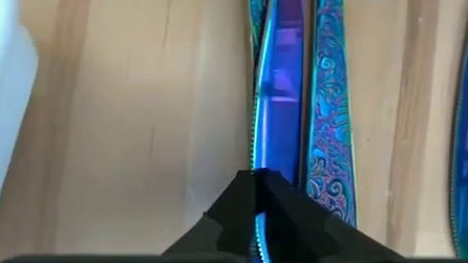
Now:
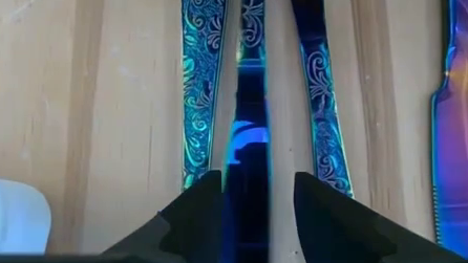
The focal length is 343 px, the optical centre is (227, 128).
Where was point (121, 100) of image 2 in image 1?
out of view
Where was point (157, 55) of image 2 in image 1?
out of view
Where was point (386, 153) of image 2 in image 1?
[422, 51]
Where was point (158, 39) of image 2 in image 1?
out of view
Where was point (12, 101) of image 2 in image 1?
out of view
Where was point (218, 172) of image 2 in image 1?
on the gripper
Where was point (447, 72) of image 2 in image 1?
out of view
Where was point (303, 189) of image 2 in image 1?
on the gripper
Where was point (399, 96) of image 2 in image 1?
out of view
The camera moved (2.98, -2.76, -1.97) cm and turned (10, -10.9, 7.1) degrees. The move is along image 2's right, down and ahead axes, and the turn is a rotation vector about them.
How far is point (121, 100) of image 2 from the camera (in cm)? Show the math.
Same point in image 1: out of view, so can't triangulate
Depth ≈ 13.8 cm
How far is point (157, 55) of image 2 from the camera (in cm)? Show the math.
Same point in image 1: out of view, so can't triangulate
Depth ≈ 14.1 cm
